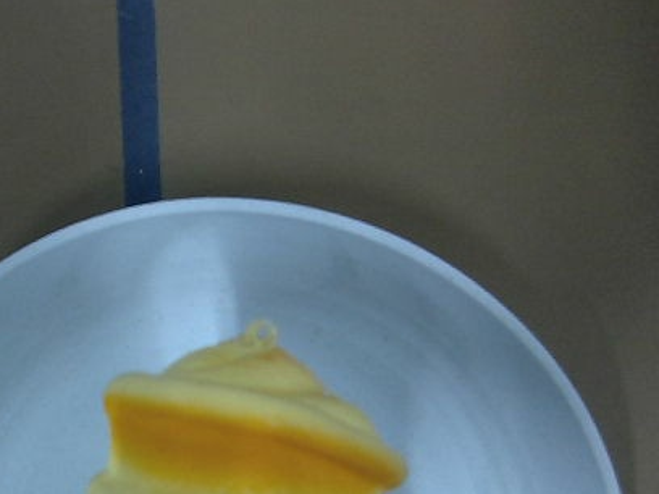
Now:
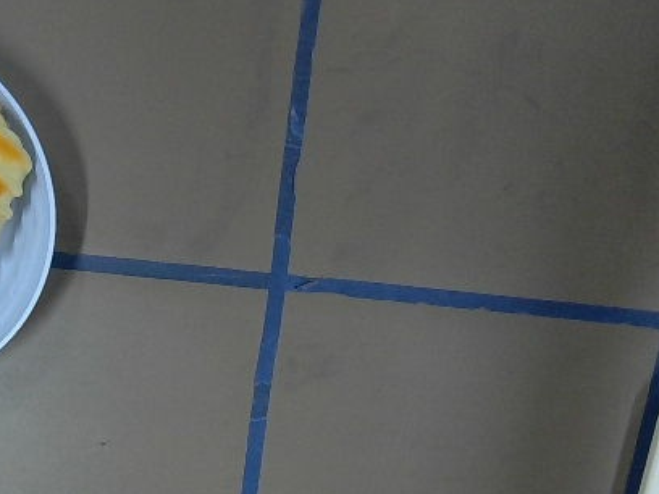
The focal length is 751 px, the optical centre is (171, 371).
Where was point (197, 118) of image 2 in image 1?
out of view
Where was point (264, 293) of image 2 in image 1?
out of view
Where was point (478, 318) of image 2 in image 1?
out of view
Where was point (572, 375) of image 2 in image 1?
out of view
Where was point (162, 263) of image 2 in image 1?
out of view
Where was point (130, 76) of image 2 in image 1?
out of view
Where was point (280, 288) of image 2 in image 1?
out of view
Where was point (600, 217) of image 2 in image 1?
out of view
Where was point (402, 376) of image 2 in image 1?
out of view
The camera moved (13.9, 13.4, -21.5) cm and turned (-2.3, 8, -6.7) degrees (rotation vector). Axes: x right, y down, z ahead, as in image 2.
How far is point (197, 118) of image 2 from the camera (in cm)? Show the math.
Match in image 1: out of view, so can't triangulate
Depth by eye ≈ 42.5 cm
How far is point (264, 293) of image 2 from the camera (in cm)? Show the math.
Match in image 1: out of view, so can't triangulate
Depth by eye ≈ 44.5 cm
